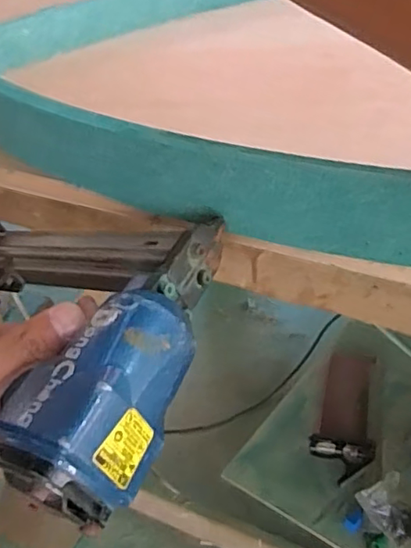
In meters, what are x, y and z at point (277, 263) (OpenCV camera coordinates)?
(0.056, -0.007, 0.435)

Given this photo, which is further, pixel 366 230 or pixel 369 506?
pixel 369 506

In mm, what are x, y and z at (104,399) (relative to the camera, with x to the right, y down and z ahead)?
(-42, 52, 234)

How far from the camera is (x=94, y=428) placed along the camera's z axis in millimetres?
230

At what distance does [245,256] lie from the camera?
444 mm

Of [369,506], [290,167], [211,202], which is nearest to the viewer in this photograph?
[290,167]

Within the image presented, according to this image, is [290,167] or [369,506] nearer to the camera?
[290,167]

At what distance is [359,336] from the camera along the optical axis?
3.748 feet

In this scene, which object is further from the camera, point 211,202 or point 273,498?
point 273,498

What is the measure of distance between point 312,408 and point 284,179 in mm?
767

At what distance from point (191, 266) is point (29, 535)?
0.934m

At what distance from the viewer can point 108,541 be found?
1.013 metres

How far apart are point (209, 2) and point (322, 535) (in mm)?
693

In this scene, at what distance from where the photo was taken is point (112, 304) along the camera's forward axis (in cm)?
26.9

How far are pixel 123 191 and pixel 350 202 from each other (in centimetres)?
14.6

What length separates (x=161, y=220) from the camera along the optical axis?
0.372m

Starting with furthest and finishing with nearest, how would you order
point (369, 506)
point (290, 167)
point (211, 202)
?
1. point (369, 506)
2. point (211, 202)
3. point (290, 167)

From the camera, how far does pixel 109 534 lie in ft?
3.348

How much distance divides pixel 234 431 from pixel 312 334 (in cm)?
32.1

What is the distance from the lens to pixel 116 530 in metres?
1.026

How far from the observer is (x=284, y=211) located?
305mm

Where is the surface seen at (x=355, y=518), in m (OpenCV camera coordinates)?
(0.213, 0.348, 0.779)

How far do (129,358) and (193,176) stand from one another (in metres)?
0.119
